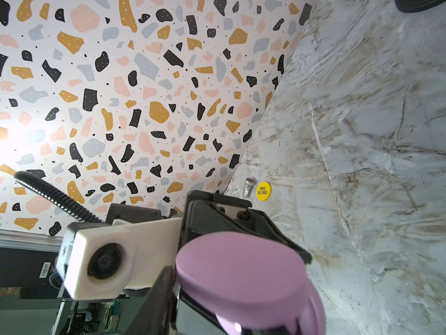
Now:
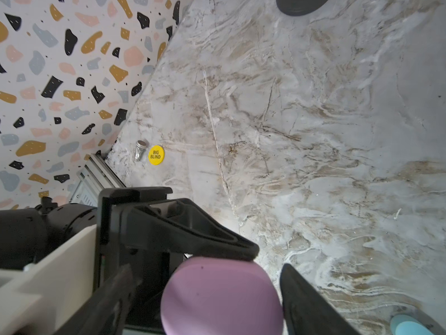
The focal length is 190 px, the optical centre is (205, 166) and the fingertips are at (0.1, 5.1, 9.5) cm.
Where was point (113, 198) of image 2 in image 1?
[192, 196]
